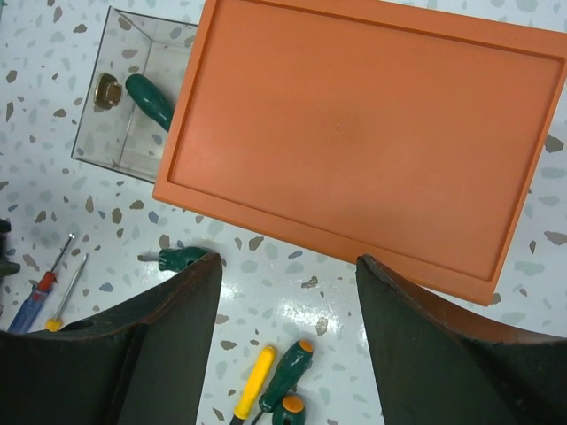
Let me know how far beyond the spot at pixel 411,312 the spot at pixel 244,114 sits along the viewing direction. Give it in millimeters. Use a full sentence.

From the camera, the spot at pixel 244,114 is more distant than the spot at pixel 411,312 by 151 mm.

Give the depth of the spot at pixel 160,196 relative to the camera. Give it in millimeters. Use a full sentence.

From the viewpoint of this photo, the spot at pixel 160,196 is 244 mm away.

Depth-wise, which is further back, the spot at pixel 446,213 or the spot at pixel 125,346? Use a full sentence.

From the camera's viewpoint, the farther of the spot at pixel 446,213 and the spot at pixel 125,346 is the spot at pixel 446,213.

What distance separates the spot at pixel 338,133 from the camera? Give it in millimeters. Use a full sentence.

The z-distance from the camera to the spot at pixel 338,133 is 222 mm.

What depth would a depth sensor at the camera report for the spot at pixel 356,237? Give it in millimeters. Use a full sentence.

The spot at pixel 356,237 is at a depth of 220 mm.

